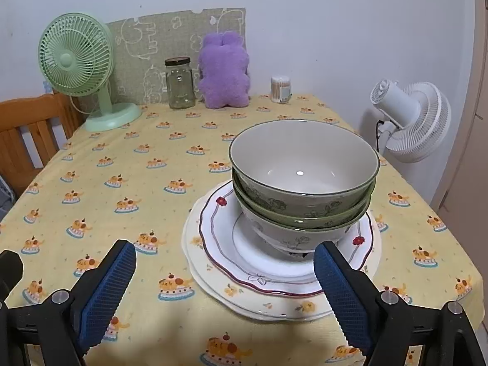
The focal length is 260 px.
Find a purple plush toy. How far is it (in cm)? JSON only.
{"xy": [222, 59], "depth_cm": 63.1}
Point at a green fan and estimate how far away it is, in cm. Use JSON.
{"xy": [76, 48], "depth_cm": 45.2}
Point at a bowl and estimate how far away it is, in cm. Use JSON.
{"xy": [299, 168], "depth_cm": 24.9}
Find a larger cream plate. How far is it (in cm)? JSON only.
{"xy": [250, 304], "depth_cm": 18.5}
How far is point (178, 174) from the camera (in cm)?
42.2
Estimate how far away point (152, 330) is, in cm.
20.1
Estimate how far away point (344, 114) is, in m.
0.831
